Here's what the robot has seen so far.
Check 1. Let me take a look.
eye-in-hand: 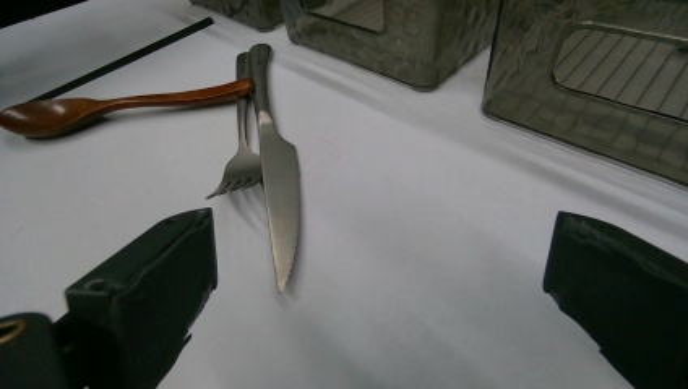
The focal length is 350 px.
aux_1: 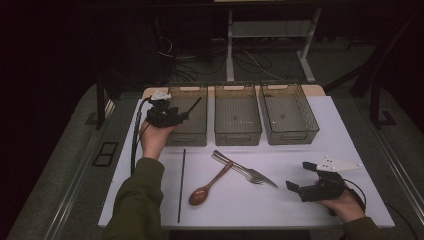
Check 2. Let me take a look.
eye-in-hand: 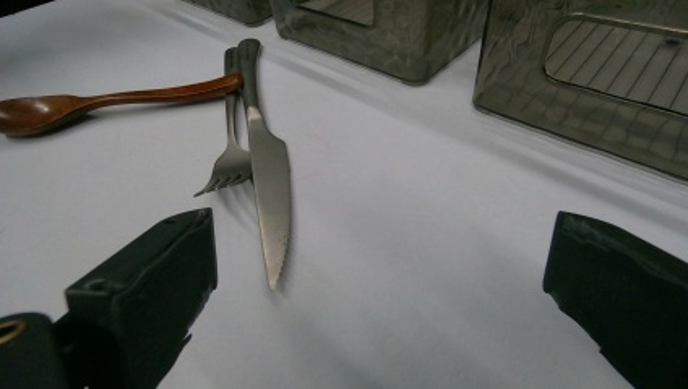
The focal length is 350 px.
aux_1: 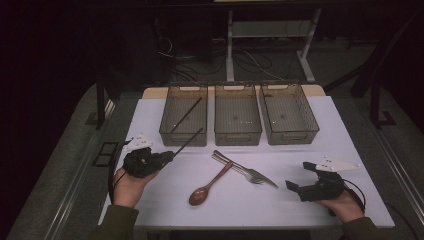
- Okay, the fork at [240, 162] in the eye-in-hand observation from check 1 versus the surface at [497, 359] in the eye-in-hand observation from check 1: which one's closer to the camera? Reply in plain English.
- For the fork at [240, 162] in the eye-in-hand observation from check 1 versus the surface at [497, 359] in the eye-in-hand observation from check 1, closer to the camera is the surface at [497, 359] in the eye-in-hand observation from check 1.
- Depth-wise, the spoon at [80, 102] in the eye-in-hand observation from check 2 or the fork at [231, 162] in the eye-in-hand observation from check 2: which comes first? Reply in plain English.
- Of the spoon at [80, 102] in the eye-in-hand observation from check 2 and the fork at [231, 162] in the eye-in-hand observation from check 2, the one in front from the camera's view is the fork.
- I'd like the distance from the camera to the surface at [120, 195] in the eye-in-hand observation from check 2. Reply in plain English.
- The surface at [120, 195] in the eye-in-hand observation from check 2 has a depth from the camera of 20 cm.
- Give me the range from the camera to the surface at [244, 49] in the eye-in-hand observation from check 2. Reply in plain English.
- The surface at [244, 49] in the eye-in-hand observation from check 2 sits 28 cm from the camera.
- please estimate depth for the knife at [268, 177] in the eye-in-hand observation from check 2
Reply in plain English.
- The distance between the camera and the knife at [268, 177] in the eye-in-hand observation from check 2 comes out to 19 cm.
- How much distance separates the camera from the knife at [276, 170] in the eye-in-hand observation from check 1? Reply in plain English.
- Relative to the camera, the knife at [276, 170] in the eye-in-hand observation from check 1 sits at a depth of 20 cm.
